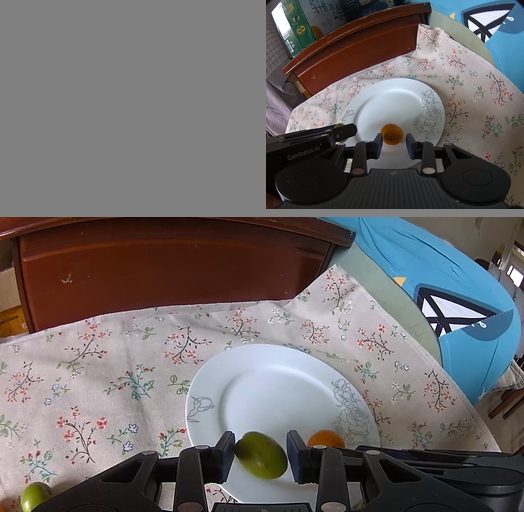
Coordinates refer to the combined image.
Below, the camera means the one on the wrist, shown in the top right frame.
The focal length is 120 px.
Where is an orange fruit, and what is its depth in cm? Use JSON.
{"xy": [392, 134], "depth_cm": 14.5}
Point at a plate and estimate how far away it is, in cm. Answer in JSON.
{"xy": [392, 99], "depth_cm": 25.3}
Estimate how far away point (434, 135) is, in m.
0.172
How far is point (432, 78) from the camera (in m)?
0.255
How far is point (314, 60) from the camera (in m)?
0.282
